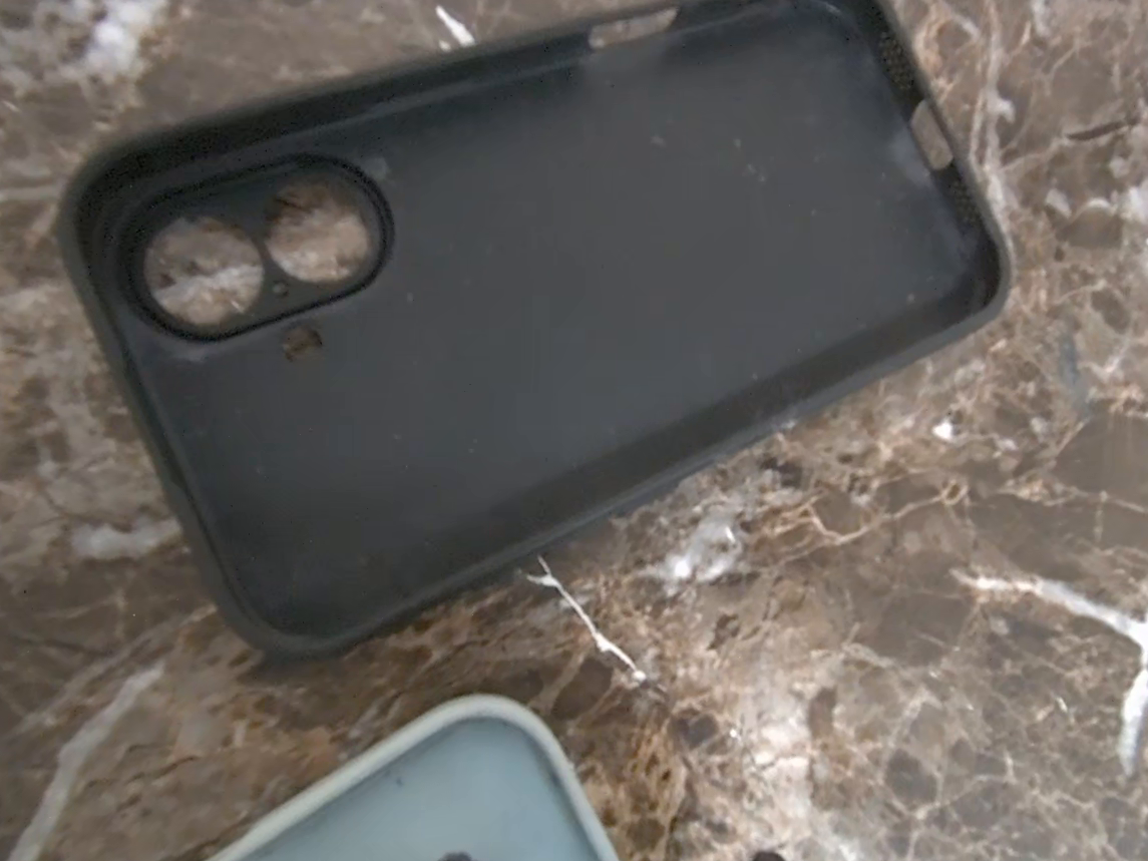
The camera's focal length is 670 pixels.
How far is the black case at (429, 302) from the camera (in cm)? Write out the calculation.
True span ≈ 15.3 cm
Endpoints: (144, 436), (918, 75)
Apparent span = √((918 - 144)² + (436 - 75)²) = 854 px
Distance = focal length × true span / apparent span = 670 × 15.3 / 854 = 12.0 cm
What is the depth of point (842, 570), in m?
0.123
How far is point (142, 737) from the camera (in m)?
0.096
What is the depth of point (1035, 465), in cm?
13.6
